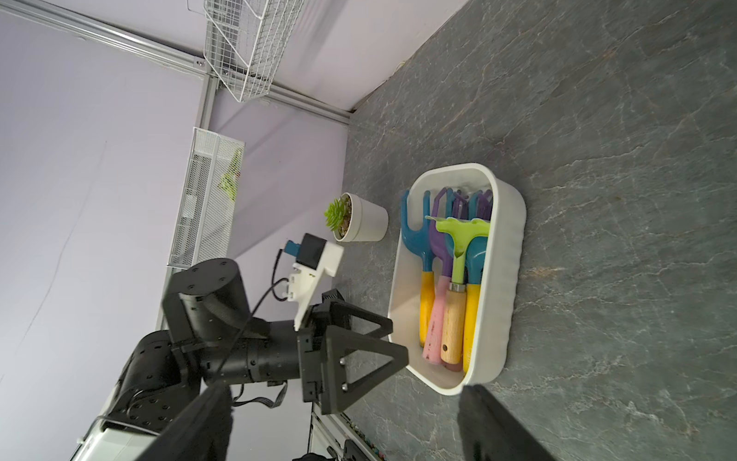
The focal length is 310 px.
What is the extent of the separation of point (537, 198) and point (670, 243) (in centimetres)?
11.8

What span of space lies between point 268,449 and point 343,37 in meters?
0.901

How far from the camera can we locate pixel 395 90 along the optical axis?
2.237 feet

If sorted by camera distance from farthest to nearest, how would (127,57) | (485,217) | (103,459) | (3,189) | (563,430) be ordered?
(127,57) > (3,189) > (485,217) > (563,430) > (103,459)

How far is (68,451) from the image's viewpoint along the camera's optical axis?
559 mm

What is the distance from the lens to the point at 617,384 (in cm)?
28.0

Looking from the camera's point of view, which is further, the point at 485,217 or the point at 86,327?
the point at 86,327

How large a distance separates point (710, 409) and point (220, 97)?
903mm

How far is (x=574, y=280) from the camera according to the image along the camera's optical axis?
1.050 feet

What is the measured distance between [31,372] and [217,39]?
0.717 m

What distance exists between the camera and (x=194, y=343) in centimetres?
27.8

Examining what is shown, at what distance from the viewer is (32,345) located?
549mm

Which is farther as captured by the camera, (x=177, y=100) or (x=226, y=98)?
(x=226, y=98)

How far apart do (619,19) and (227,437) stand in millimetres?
445

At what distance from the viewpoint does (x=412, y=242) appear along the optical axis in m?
0.451

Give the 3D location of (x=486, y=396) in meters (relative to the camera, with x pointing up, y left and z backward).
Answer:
(-0.044, -0.033, -0.092)

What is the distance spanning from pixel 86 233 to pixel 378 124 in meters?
0.671

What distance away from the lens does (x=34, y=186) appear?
57.1 centimetres

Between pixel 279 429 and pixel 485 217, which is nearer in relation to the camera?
pixel 485 217

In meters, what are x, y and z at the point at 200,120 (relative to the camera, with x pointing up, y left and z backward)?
(0.245, 0.403, -0.705)

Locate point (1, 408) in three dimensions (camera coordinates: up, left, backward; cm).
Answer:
(-30.9, 68.4, -52.1)

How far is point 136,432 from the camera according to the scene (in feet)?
0.847

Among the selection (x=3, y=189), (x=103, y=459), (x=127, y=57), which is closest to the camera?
(x=103, y=459)
